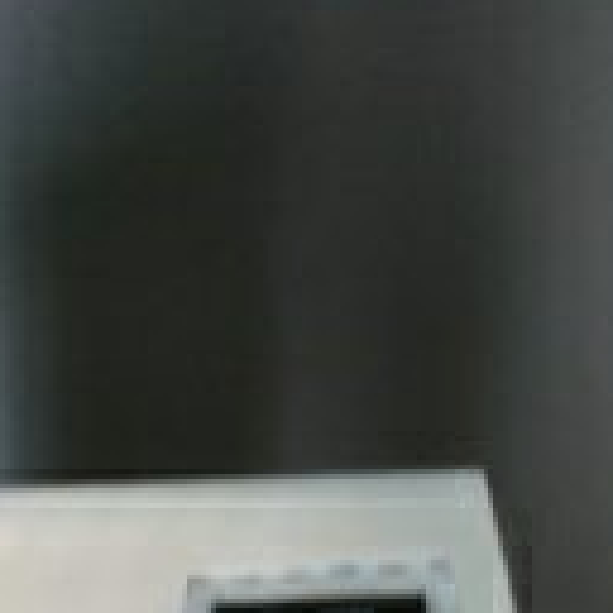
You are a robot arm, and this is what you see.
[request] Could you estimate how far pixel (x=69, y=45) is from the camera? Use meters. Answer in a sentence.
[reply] It's about 0.122 meters away.
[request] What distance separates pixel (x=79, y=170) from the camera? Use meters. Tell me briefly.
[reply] Approximately 0.124 meters.
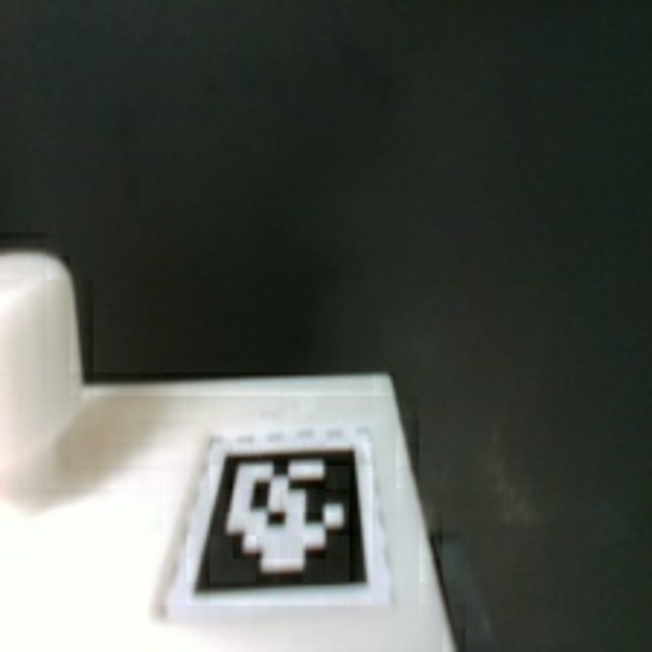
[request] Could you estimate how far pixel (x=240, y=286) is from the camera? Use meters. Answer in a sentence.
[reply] It's about 0.128 meters away.
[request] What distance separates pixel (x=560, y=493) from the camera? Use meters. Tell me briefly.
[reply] Approximately 0.144 meters.
